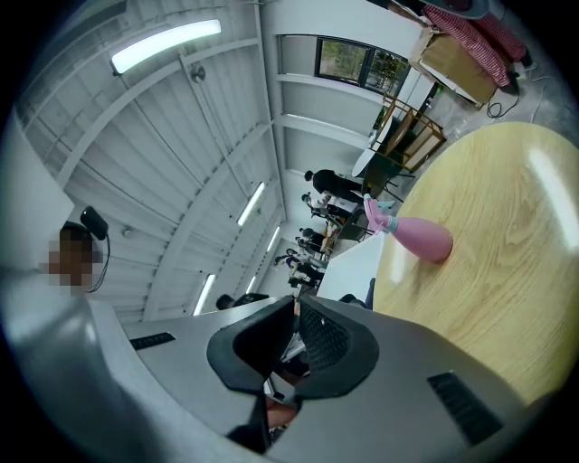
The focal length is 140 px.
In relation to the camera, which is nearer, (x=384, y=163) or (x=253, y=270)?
(x=384, y=163)

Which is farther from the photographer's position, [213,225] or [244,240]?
[244,240]

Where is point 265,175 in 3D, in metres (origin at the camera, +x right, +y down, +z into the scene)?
(-0.745, -1.447, 3.546)

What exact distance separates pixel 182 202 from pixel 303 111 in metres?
2.76

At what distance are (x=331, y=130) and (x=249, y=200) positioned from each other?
2187mm

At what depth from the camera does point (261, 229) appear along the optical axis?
4031 mm

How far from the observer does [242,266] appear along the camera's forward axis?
3820mm

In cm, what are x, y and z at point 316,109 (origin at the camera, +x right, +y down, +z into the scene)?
(45.2, -231.3, 213.6)

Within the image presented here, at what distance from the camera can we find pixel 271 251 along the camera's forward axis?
396.2cm

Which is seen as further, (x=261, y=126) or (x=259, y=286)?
(x=259, y=286)

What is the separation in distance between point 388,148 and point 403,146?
1.180 feet

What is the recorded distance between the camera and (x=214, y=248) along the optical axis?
2.65 m

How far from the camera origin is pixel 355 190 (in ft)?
7.75

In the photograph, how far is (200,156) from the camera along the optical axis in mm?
1563

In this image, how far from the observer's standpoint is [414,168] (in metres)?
1.28

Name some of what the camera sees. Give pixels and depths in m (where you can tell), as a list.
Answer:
- spray bottle (417, 235): 0.202 m
- table (506, 261)

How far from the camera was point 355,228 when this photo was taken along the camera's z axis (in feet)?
5.16

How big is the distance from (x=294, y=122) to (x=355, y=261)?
2.91 meters
